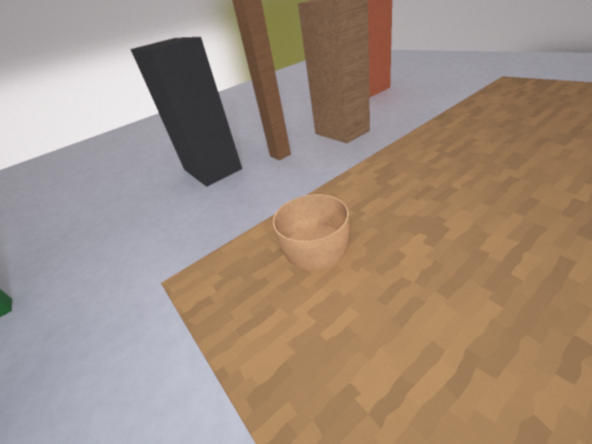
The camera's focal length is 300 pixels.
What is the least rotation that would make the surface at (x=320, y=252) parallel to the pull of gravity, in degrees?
3 degrees
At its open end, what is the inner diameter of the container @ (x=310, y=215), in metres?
0.128 m
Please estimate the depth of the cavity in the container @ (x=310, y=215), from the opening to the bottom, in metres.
0.070 m
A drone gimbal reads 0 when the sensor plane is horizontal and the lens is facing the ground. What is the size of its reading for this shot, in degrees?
52 degrees
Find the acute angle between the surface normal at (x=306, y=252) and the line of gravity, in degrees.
88 degrees
